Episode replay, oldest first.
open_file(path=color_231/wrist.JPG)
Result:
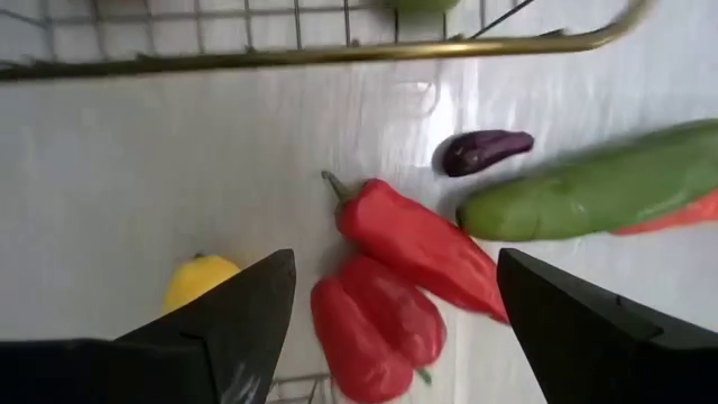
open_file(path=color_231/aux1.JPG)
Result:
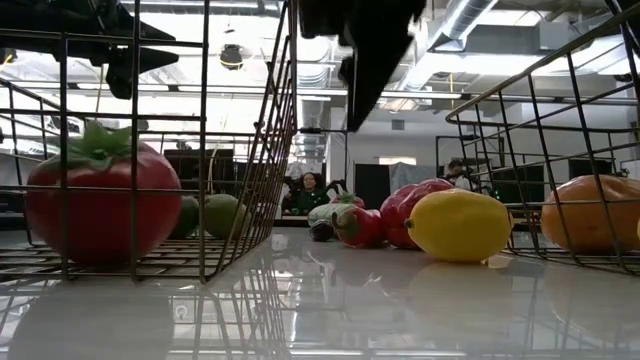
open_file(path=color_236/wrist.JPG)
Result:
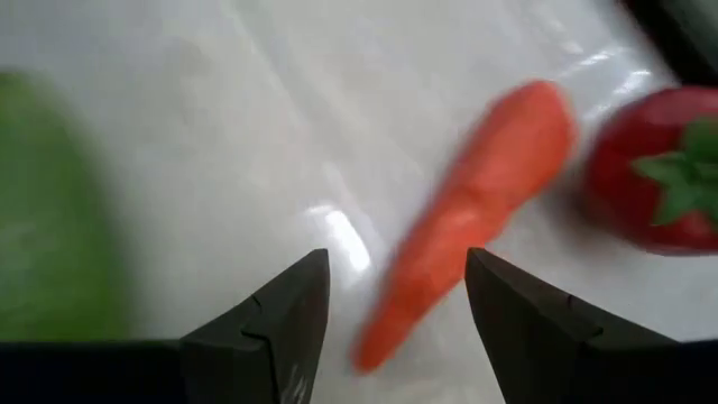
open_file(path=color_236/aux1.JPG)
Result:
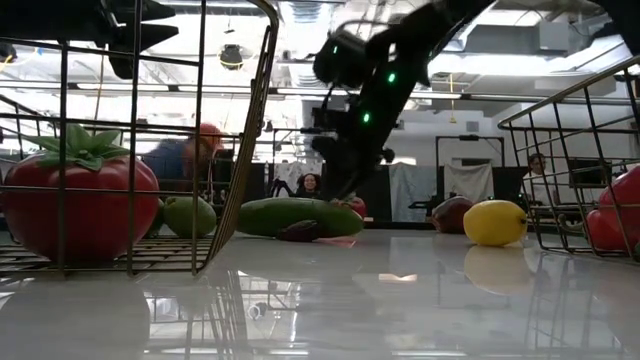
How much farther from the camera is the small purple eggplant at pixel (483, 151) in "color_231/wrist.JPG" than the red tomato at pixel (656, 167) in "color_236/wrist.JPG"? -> 0.063 m
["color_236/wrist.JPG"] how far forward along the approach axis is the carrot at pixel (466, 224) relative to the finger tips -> 0.043 m
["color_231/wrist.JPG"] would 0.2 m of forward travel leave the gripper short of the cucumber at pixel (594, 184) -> No
